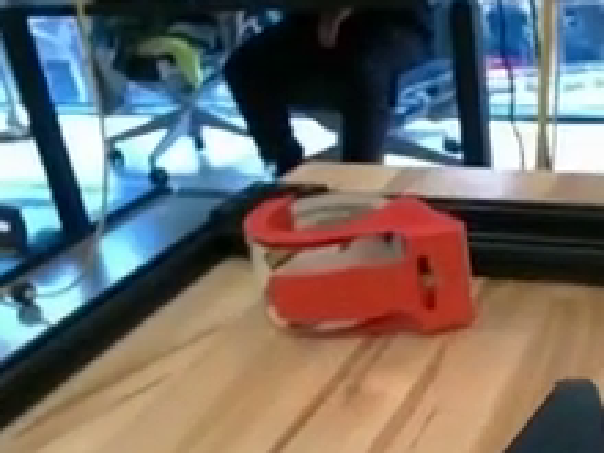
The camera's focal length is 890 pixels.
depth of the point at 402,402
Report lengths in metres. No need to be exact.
0.4 m.
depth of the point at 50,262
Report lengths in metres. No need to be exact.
3.0 m.
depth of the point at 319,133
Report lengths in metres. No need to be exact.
2.9 m.
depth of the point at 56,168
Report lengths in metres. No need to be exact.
3.1 m.
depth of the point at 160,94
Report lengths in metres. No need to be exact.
3.6 m.
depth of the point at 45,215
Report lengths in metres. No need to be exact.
3.3 m.
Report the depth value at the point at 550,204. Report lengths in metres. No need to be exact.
0.6 m.
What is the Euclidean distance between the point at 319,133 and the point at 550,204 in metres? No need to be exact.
2.4 m.
